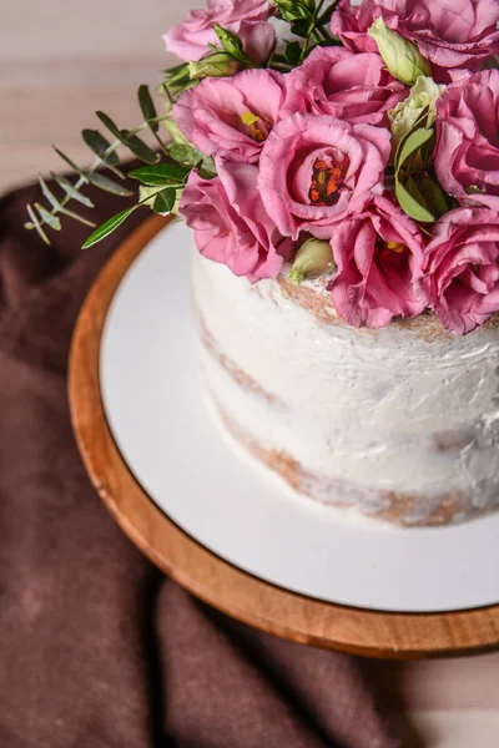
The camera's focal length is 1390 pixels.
<question>How broad is the flower bud located at (399,54)?</question>
<answer>Something like 0.015 metres.</answer>
<question>How broad is the pink flower located at (321,172)?</question>
<answer>Something like 0.062 metres.</answer>
<question>How broad is the eucalyptus sprig located at (95,168)?</question>
<answer>Something like 0.042 metres.</answer>
